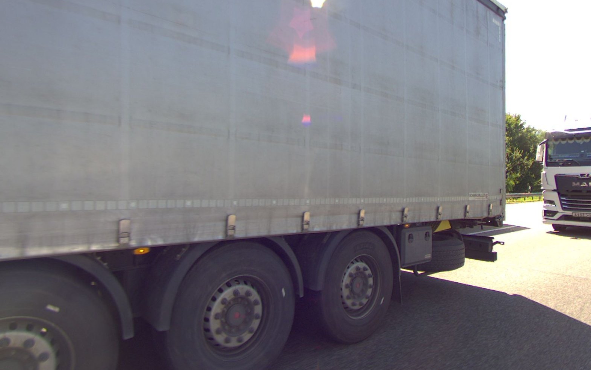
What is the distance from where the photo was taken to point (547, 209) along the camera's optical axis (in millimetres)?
11996

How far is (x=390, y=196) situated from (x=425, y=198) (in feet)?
2.15

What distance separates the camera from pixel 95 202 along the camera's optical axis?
75.1 inches

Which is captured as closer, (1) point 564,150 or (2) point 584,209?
(2) point 584,209

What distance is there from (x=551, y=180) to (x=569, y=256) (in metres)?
5.27

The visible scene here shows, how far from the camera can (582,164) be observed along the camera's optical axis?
11079 mm

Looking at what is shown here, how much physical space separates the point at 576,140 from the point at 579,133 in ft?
0.82

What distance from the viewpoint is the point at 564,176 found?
11.4m

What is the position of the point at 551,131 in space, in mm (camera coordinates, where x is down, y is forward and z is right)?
(-1697, 11935, 8394)

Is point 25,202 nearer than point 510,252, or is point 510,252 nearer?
point 25,202

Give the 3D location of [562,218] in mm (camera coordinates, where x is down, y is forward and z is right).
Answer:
(1031, 11539, 8481)

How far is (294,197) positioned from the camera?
275cm

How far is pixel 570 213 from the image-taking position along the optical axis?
11460 mm

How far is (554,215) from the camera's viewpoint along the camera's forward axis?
11.7m

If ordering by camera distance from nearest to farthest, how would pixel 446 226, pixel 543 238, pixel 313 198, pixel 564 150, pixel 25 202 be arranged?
1. pixel 25 202
2. pixel 313 198
3. pixel 446 226
4. pixel 543 238
5. pixel 564 150

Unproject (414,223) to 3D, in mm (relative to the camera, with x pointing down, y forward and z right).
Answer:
(430, 4338, 1405)

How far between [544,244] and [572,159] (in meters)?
4.12

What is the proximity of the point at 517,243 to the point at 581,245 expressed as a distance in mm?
1434

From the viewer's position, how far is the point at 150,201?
6.92 ft

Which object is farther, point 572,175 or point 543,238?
point 572,175

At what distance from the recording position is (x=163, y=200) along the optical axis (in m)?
2.16

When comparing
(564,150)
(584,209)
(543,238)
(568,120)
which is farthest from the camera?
(564,150)

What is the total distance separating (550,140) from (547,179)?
1223 mm
